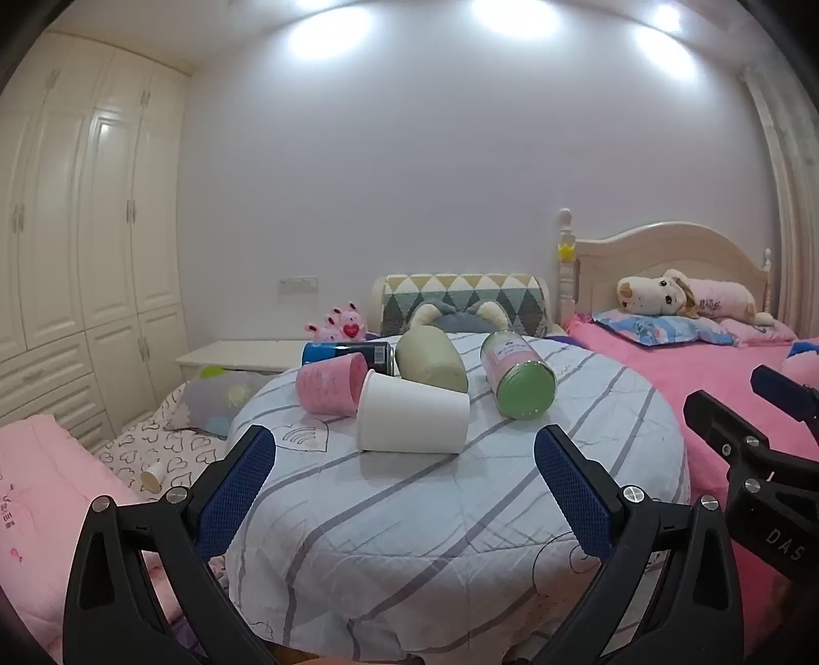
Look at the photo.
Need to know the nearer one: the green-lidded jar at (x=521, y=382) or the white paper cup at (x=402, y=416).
white paper cup
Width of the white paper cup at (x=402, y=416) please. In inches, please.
2.3
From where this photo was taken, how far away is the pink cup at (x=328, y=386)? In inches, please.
12.3
